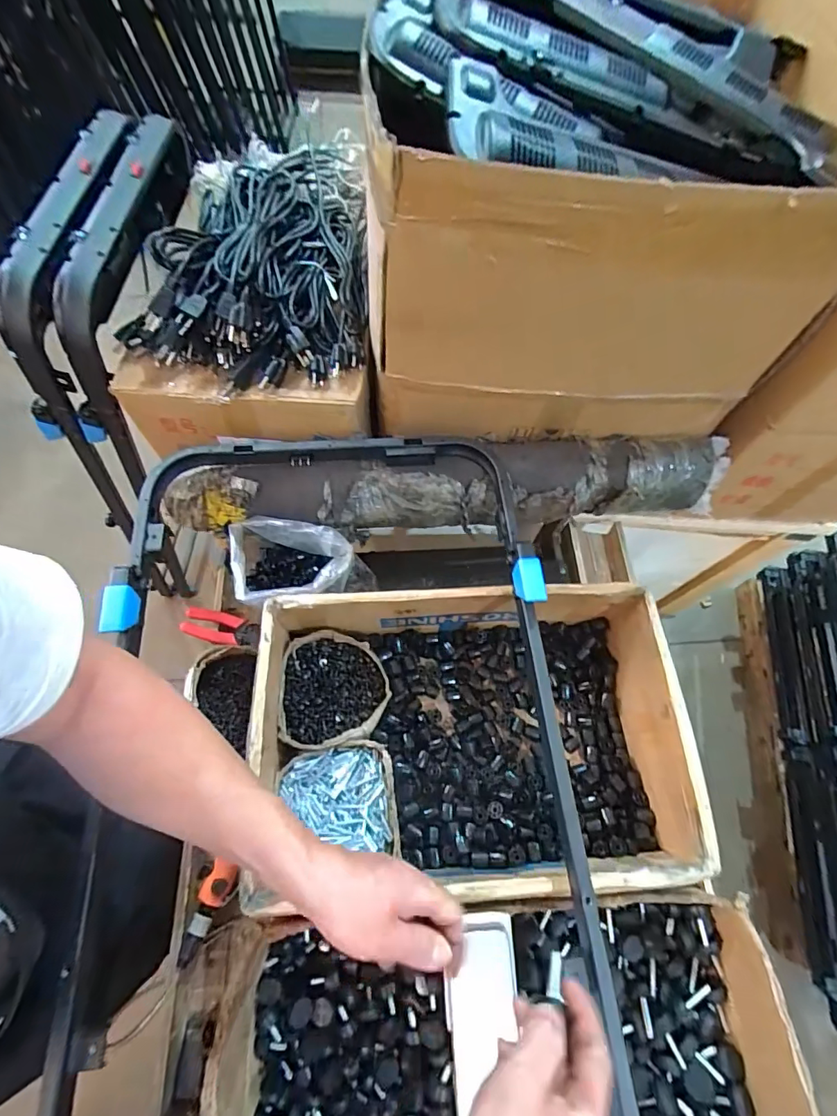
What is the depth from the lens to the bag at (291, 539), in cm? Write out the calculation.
Edges: (229, 562), (355, 562)
True size across the view ≈ 19.1 cm
Size in pixels = 355 - 229 = 126 px
Focal length ≈ 480 px
Depth = focal length × true size / size in pixels = 480 × 19.1 / 126 = 72.8 cm
